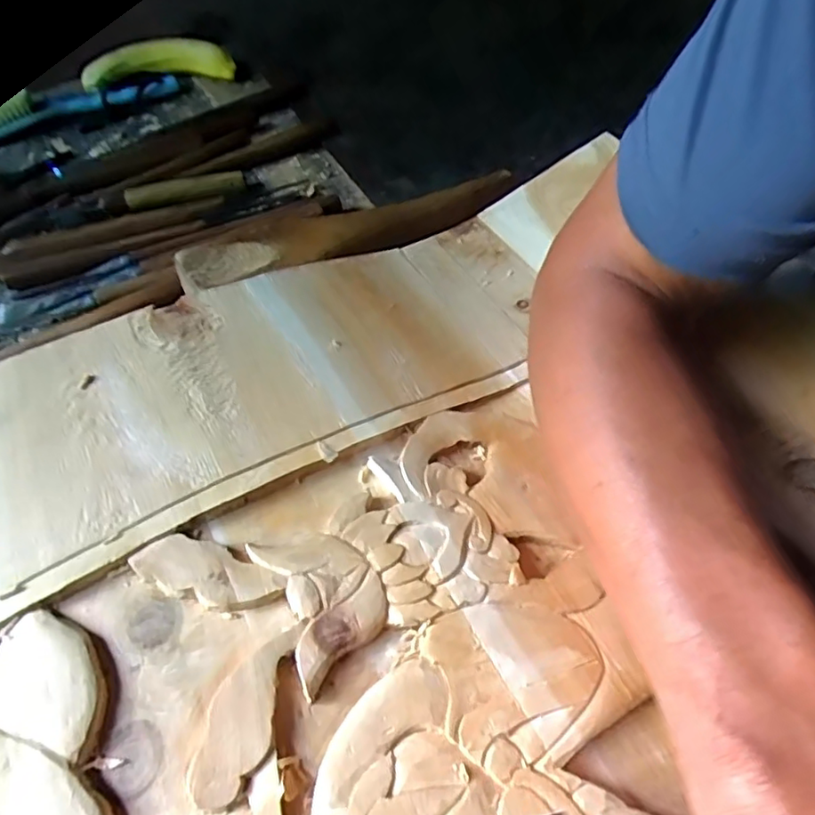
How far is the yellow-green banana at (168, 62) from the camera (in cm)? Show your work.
Edges: (80, 73), (235, 62)
Physical span ≈ 15.4 cm
Span in pixels = √((235 - 80)² + (73 - 62)²) = 155 px
Focal length ≈ 590 px
Distance from the camera = focal length × physical span / span in pixels = 590 × 15.4 / 155 = 58.6 cm
